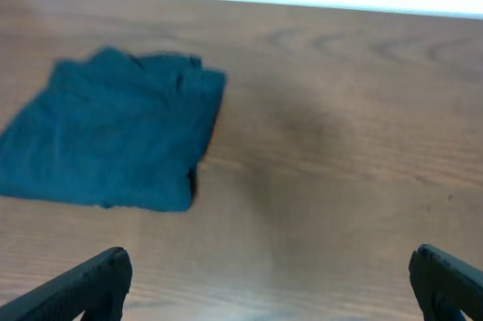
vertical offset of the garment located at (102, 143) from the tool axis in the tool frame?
It's 3.5 in down in the gripper's frame.
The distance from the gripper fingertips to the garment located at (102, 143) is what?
Estimated at 15.1 in.
